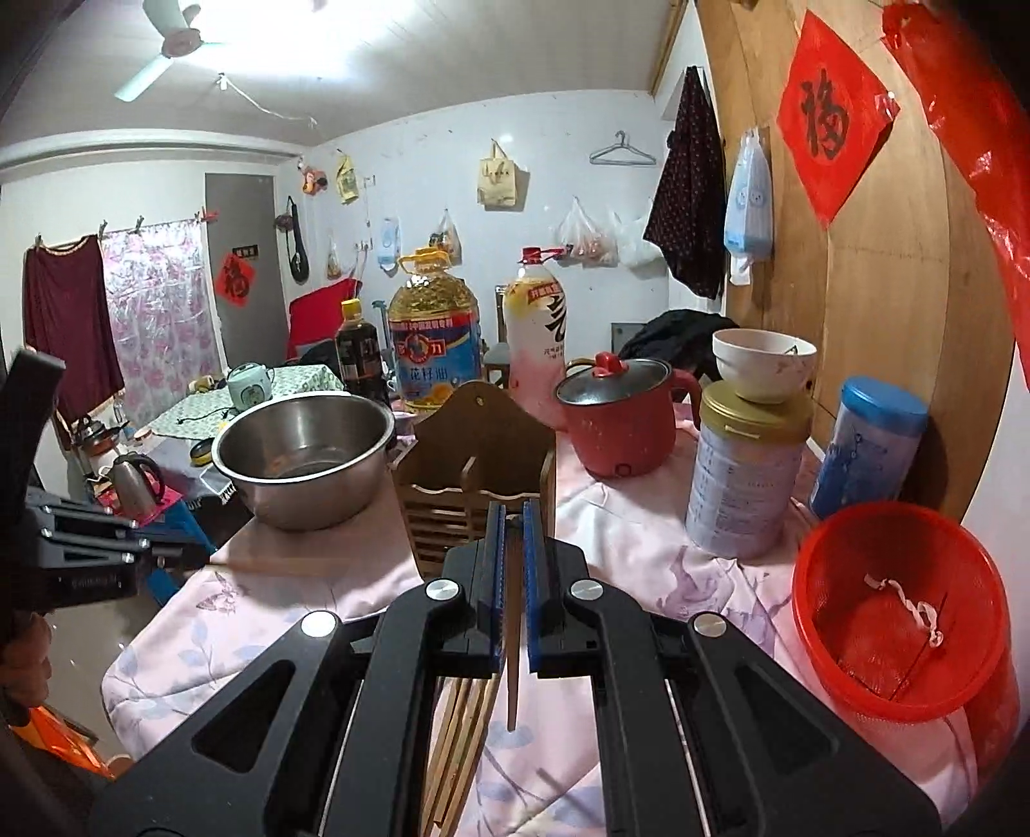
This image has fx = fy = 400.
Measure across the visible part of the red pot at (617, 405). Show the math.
Real size ≈ 16.4 cm
Edges: (616, 356), (654, 469)
Apparent size = √((654 − 616)² + (469 − 356)²) = 119 px
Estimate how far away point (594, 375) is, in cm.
53.9
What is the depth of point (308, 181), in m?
2.460
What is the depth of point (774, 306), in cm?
78.7
